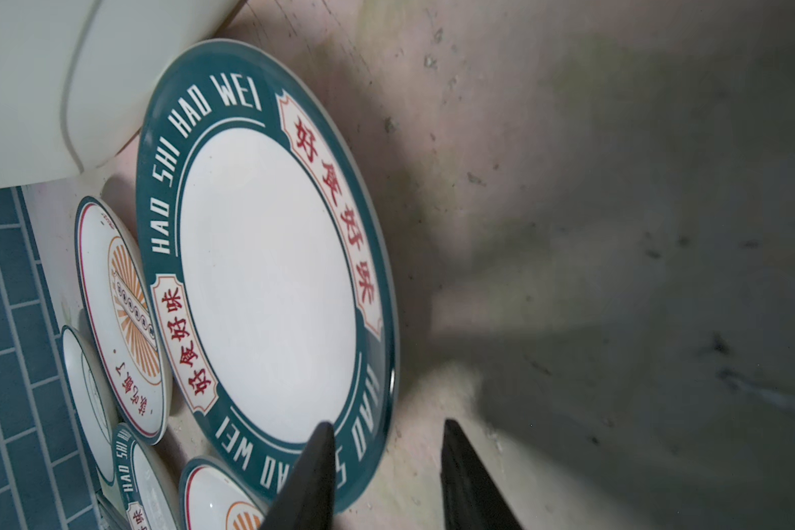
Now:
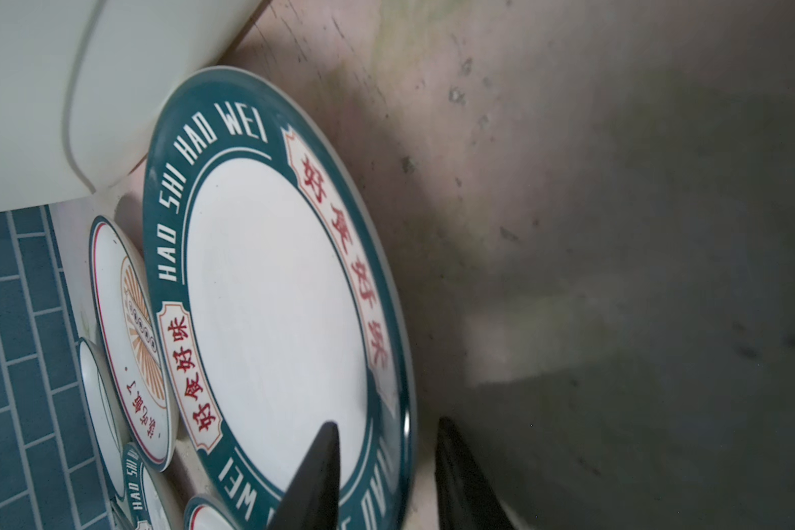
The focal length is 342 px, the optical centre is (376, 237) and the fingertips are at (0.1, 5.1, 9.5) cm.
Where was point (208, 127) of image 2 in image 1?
[202, 100]
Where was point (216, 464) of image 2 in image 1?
[213, 424]
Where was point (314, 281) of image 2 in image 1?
[307, 236]
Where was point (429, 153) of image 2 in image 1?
[408, 113]
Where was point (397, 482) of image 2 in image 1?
[382, 398]
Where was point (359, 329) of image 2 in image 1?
[347, 272]
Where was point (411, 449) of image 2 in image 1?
[394, 373]
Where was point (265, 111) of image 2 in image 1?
[260, 79]
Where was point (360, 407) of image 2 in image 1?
[350, 346]
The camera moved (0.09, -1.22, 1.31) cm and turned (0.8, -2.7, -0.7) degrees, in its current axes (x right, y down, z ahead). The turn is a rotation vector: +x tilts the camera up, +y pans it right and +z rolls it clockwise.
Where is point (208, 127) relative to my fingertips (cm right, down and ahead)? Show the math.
Match in image 1: (202, 100)
Lens distortion: small, but non-square pixels can throw off triangulation
Estimated depth ~ 12.8 cm
Right of the camera ~ -6.3 cm
Down from the camera ~ -3.8 cm
From the fingertips = (right, down, depth) - fingertips = (-6.3, -3.8, 12.8) - (0.1, 5.1, 9.5) = (-6.4, -8.9, 3.3) cm
Is that point where the fingertips would close? no
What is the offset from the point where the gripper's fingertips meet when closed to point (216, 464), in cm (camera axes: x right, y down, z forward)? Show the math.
Match in image 1: (213, 424)
Lens distortion: small
With the camera's turn undone = (213, 424) rotated by (-0.8, 2.7, 0.7) degrees = (229, 424)
Shift in y = 424 - 464 = -40 px
Pixels from centre = 424 - 237 = 187 px
Depth = (focal length * move down - pixels from centre * move ahead) / shift = (342 * (-1.22) - 187 * 1.31) / (-40) = (-417.24 - 244.97) / (-40) = -662.21 / (-40) = 16.6 cm
Right of the camera ~ -7.8 cm
Down from the camera ~ 10.3 cm
From the fingertips = (right, down, depth) - fingertips = (-7.8, 10.3, 16.6) - (0.1, 5.1, 9.5) = (-7.9, 5.2, 7.1) cm
Is that point where the fingertips would close? no
